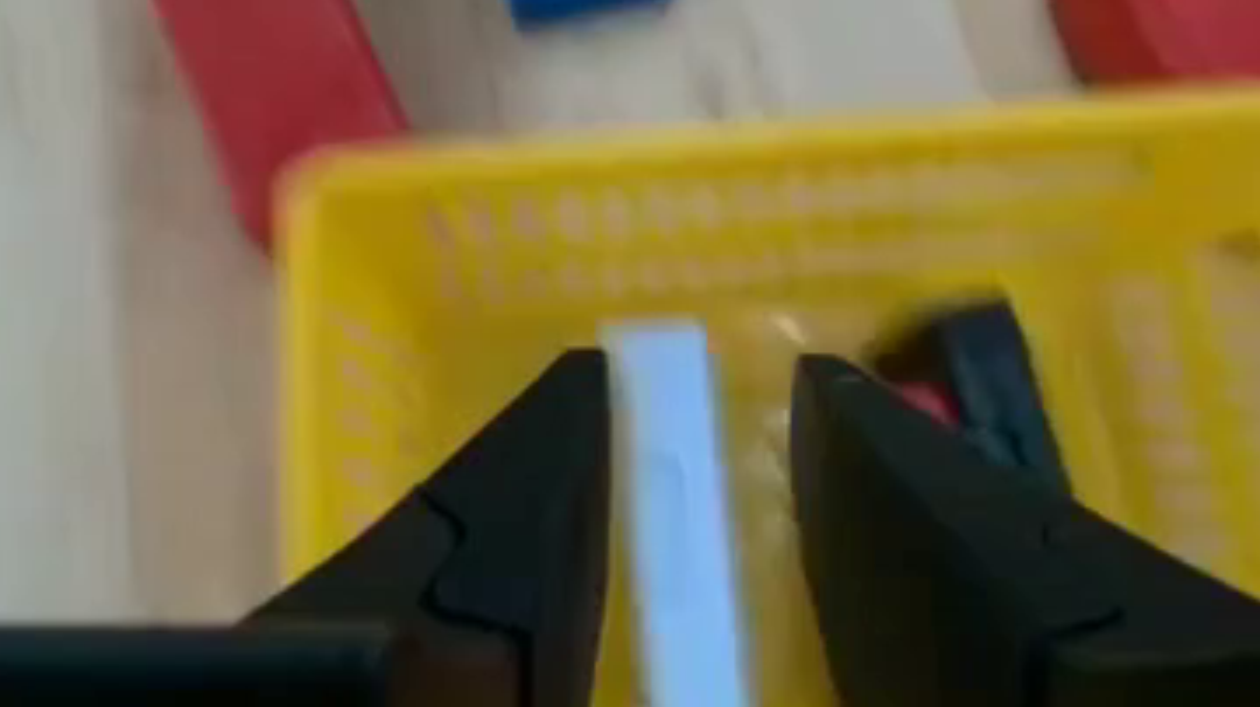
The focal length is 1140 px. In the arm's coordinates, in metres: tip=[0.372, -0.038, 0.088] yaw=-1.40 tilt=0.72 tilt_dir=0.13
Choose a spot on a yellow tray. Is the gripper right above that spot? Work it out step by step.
Yellow tray: at (523, 218)
Where the gripper would land: (654, 486)
Offset right in the image ≈ -0.020 m
Offset up in the image ≈ 0.040 m
Image right, in the arm's axes = (cos(yaw), sin(yaw)) = (cos(-1.40), sin(-1.40)) = (0.170, -0.985)
Image up, in the arm's axes = (-sin(yaw), cos(yaw)) = (0.985, 0.170)
Move = offset right · image right + offset up · image up = -0.020 · (0.170, -0.985) + 0.040 · (0.985, 0.170) = (0.036, 0.026) m
Target = tip + move = (0.372, -0.038) + (0.036, 0.026) = (0.408, -0.012) m
Length of the move = √(0.036² + 0.026²) = 0.044 m
Lined up (within 0.02 m)? 0.044 ≥ 0.02, so no
